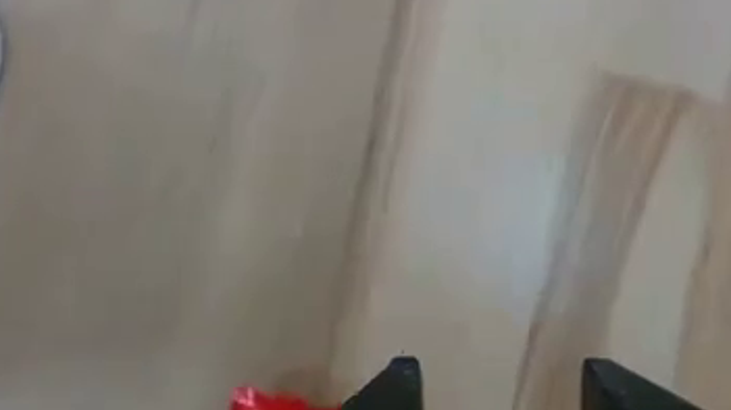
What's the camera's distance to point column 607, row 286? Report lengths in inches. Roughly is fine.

7 inches, roughly.

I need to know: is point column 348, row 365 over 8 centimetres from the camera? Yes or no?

yes

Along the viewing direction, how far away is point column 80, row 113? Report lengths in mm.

It's 204 millimetres away.

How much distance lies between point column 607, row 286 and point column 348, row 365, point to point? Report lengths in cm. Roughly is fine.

They're about 8 centimetres apart.

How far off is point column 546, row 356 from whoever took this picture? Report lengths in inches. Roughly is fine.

I'd say 7 inches.

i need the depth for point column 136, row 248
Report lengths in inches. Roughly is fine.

I'd say 8 inches.

